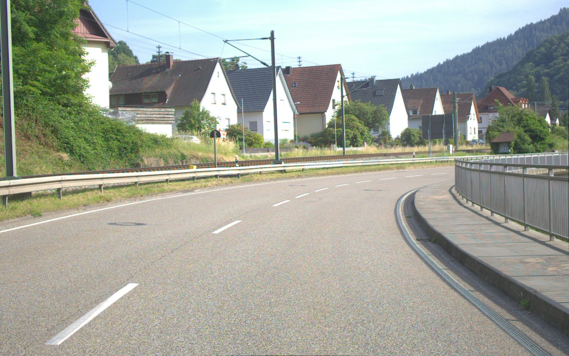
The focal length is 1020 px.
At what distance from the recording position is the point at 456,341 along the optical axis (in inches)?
337

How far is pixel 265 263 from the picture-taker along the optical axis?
47.1ft

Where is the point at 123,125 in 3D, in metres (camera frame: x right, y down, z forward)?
(-8.60, -2.62, 54.98)

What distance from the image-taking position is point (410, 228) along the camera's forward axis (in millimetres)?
22003

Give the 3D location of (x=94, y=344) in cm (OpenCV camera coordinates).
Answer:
(-151, 135, 813)

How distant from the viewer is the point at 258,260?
14.7 meters

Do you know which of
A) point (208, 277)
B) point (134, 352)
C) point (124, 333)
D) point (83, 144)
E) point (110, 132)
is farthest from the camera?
point (110, 132)

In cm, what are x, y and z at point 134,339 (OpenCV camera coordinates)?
(-122, 135, 839)

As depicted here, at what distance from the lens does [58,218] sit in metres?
22.3

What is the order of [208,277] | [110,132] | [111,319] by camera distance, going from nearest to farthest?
[111,319] < [208,277] < [110,132]

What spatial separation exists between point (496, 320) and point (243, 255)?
636cm

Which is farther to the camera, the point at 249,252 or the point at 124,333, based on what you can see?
the point at 249,252

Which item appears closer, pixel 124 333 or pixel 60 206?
pixel 124 333

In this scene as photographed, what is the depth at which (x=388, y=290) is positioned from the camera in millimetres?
11643

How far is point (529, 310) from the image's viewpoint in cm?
1037

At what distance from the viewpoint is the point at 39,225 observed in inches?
803

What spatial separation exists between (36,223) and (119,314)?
1162cm

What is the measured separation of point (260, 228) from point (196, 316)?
1156 centimetres

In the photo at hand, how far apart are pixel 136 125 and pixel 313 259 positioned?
4183 cm

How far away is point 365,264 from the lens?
14.4 m

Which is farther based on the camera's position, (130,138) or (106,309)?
(130,138)

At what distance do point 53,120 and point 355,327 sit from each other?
138 ft

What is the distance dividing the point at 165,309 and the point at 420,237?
10.3 metres
